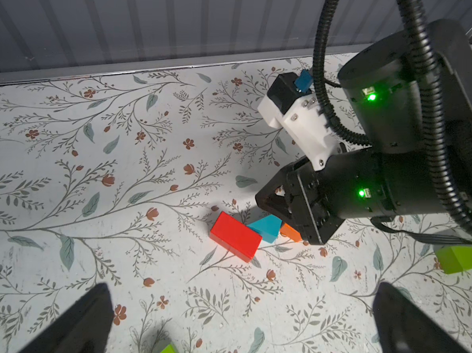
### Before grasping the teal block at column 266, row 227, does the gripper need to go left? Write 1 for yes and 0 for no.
0

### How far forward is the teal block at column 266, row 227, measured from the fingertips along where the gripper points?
approximately 187 mm

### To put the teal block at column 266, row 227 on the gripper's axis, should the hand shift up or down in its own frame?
down

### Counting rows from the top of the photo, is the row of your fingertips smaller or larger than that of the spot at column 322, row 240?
larger

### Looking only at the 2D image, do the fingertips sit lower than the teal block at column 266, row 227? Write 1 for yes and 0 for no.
1

